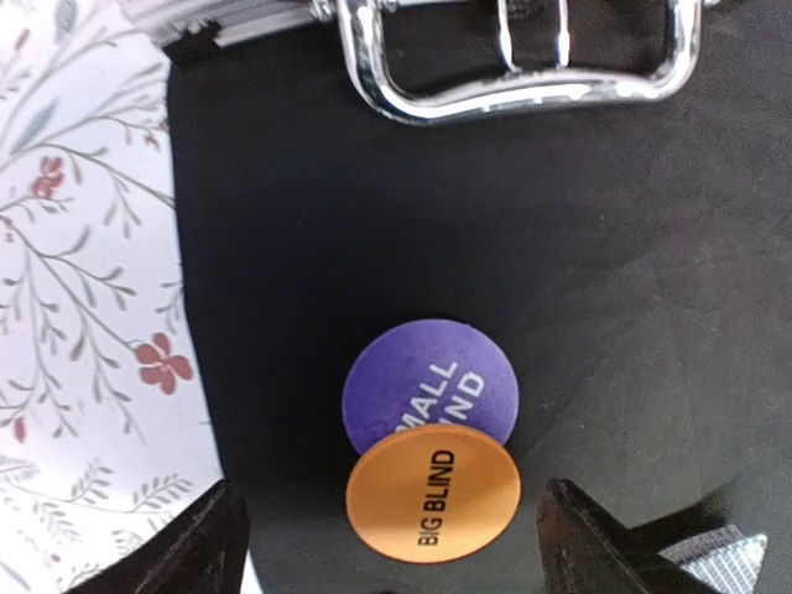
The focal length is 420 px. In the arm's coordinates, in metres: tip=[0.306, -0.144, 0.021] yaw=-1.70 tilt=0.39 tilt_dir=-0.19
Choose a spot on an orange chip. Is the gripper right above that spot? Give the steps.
Orange chip: pixel (433, 494)
Where the gripper would land: (393, 484)
Offset right in the picture ≈ 0.011 m
Offset up in the picture ≈ -0.004 m
Picture right, in the arm's axes = (cos(yaw), sin(yaw)) = (cos(-1.70), sin(-1.70)) = (-0.129, -0.992)
Picture up, in the arm's axes = (-sin(yaw), cos(yaw)) = (0.992, -0.129)
Move = offset right × picture right + offset up × picture up = 0.011 × (-0.129, -0.992) + (-0.004) × (0.992, -0.129) = (-0.005, -0.010) m
Target = tip + move = (0.306, -0.144) + (-0.005, -0.010) = (0.301, -0.154) m
Length of the move = √((-0.005)² + (-0.010)²) = 0.011 m
Lined up (within 0.02 m)? 0.011 < 0.02, so yes
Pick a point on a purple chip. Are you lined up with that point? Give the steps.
Purple chip: pixel (430, 370)
Where the gripper would land: (393, 484)
Offset right in the picture ≈ 0.009 m
Offset up in the picture ≈ 0.031 m
Picture right, in the arm's axes = (cos(yaw), sin(yaw)) = (cos(-1.70), sin(-1.70)) = (-0.129, -0.992)
Picture up, in the arm's axes = (-sin(yaw), cos(yaw)) = (0.992, -0.129)
Move = offset right × picture right + offset up × picture up = 0.009 × (-0.129, -0.992) + 0.031 × (0.992, -0.129) = (0.030, -0.013) m
Target = tip + move = (0.306, -0.144) + (0.030, -0.013) = (0.336, -0.157) m
Length of the move = √(0.030² + (-0.013)²) = 0.033 m
Lined up (within 0.02 m)? 0.033 ≥ 0.02, so no
